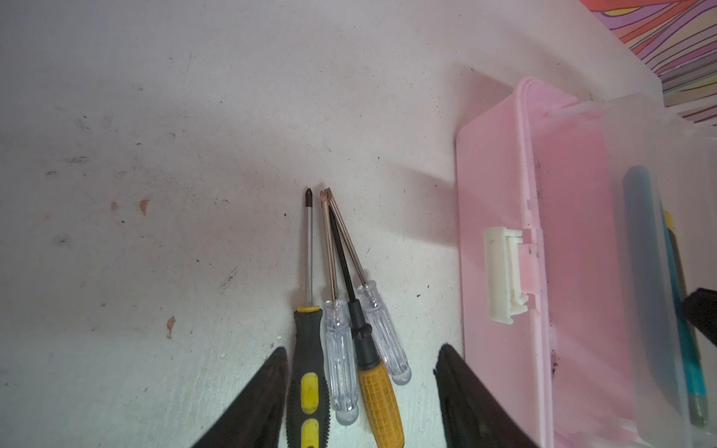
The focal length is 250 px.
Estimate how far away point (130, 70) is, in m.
0.14
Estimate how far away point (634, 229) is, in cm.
18.4
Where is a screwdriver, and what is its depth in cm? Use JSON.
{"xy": [392, 352], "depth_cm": 18.4}
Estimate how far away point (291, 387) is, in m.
0.15
